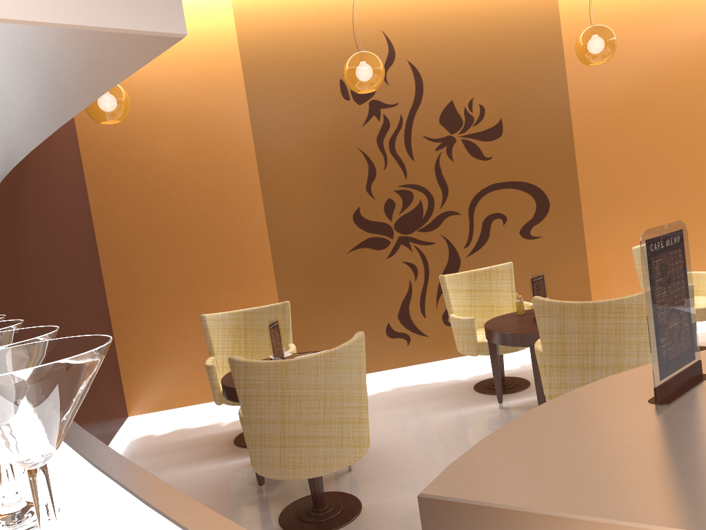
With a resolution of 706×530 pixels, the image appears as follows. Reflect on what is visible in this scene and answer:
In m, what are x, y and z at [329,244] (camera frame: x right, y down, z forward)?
(-0.22, -0.19, 5.77)

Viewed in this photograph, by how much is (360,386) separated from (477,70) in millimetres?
3795

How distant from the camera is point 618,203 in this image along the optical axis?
614 cm

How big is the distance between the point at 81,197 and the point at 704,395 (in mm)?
5009

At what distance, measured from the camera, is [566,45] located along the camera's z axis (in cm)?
596

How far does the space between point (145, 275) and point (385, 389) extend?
243 cm

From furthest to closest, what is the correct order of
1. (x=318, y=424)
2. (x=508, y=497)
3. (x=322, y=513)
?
(x=322, y=513) → (x=318, y=424) → (x=508, y=497)

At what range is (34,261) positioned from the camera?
12.6 ft

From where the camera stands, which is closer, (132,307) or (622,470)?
(622,470)

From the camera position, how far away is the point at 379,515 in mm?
3347

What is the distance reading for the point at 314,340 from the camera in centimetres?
581

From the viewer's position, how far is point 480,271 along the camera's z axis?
5.52 metres

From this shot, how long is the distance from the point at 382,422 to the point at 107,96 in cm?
308

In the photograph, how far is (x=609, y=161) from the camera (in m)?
6.10

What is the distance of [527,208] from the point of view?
6013 mm

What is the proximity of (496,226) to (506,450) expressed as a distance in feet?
15.9

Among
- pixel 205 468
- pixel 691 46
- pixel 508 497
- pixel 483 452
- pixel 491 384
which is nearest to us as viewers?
pixel 508 497

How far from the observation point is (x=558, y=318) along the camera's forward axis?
3.45 meters

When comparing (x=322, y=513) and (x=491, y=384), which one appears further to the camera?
(x=491, y=384)

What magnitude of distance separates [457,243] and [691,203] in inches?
98.7

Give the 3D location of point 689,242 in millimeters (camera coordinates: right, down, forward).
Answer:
(3459, -230, 6279)

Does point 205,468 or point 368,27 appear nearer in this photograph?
point 205,468

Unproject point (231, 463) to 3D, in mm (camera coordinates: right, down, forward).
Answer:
(-876, 1427, 4403)
